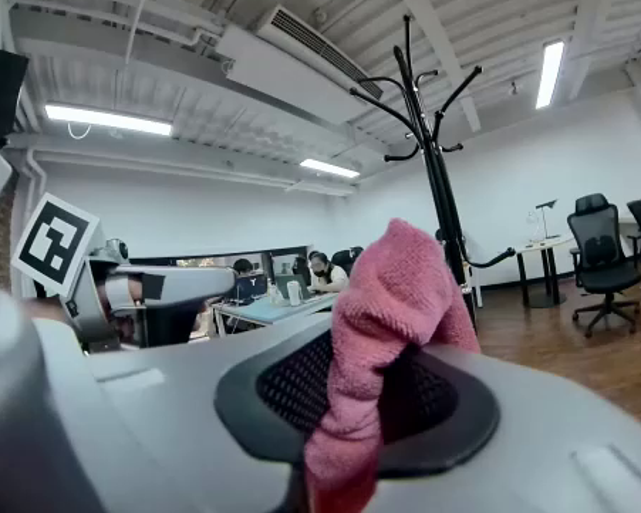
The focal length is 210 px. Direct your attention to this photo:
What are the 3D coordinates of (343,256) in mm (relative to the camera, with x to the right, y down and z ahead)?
(270, 4, 2586)

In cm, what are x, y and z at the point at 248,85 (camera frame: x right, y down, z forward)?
(-69.1, -139.9, 145.5)

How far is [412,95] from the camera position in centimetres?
43.1

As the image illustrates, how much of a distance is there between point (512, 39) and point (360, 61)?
1.706 metres

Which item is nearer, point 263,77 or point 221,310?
point 263,77

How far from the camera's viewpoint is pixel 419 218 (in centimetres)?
346.9

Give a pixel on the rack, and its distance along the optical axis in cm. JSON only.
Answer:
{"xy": [435, 166], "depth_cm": 43.4}

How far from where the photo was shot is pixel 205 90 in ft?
4.845

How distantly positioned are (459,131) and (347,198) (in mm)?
2684

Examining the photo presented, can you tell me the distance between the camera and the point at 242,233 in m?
3.654

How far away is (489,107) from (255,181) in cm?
394.1

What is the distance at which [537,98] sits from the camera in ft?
3.695

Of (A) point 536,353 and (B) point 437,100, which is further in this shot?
(B) point 437,100

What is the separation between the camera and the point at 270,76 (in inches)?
54.24

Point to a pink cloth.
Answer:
(383, 337)

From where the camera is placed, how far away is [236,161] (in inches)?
123.89

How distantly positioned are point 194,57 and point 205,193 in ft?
7.143

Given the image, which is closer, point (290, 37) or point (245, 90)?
point (290, 37)

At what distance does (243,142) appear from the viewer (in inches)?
115.26
